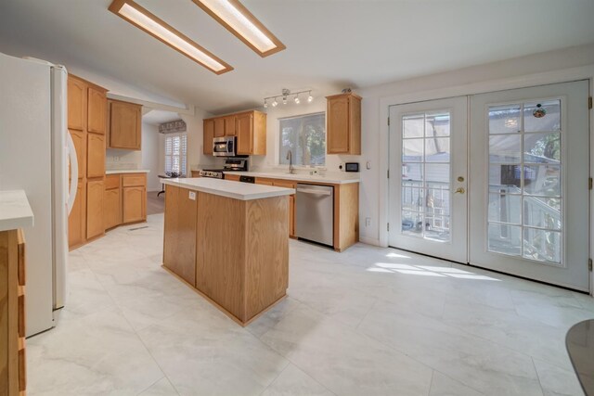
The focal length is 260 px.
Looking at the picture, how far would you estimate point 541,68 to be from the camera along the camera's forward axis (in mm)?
2447

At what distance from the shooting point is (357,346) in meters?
1.58

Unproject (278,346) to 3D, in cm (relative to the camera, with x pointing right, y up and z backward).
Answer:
(-11, -89, -157)

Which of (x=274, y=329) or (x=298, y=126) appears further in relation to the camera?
(x=298, y=126)

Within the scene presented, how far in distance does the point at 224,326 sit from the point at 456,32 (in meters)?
3.11

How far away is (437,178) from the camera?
123 inches

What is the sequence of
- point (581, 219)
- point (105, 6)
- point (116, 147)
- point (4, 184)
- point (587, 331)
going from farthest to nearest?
point (116, 147), point (105, 6), point (581, 219), point (4, 184), point (587, 331)

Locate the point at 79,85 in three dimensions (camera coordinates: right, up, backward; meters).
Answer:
(-2.74, 1.41, -3.29)

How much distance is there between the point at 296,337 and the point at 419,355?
2.37 feet

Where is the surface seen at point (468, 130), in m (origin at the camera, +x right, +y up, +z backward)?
(1.88, 0.74, -2.87)

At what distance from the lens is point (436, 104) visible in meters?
3.07

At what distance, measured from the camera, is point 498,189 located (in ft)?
8.98

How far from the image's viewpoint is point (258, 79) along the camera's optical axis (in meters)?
4.05

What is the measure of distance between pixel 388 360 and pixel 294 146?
3.80m

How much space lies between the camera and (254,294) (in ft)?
6.10

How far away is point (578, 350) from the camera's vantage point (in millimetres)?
578

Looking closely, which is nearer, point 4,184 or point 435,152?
point 4,184

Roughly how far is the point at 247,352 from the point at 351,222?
8.08 feet

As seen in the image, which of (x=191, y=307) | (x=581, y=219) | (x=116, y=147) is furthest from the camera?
(x=116, y=147)

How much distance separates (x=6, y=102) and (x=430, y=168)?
145 inches

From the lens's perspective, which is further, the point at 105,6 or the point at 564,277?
the point at 105,6

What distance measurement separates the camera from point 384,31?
2.51 m

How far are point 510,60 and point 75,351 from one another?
4194mm
